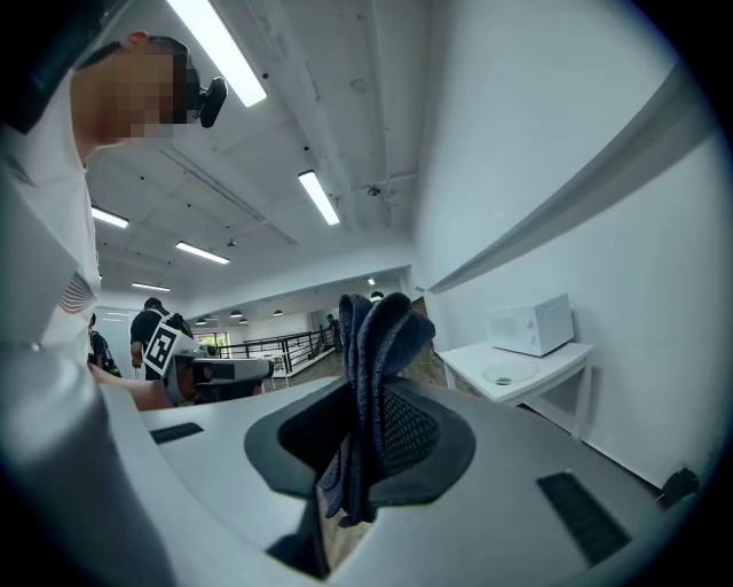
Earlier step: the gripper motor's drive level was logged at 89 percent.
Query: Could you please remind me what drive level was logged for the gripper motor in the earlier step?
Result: The gripper motor's drive level was logged at 89 percent.
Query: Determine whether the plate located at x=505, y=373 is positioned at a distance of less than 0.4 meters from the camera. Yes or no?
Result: no
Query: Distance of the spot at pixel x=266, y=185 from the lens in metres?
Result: 2.38
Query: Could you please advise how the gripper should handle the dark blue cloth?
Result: Please keep a gentle but steady hold on the folded cloth so that it neither slips nor snags.
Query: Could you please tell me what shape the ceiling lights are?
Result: The ceiling lights are long, narrow rectangles.
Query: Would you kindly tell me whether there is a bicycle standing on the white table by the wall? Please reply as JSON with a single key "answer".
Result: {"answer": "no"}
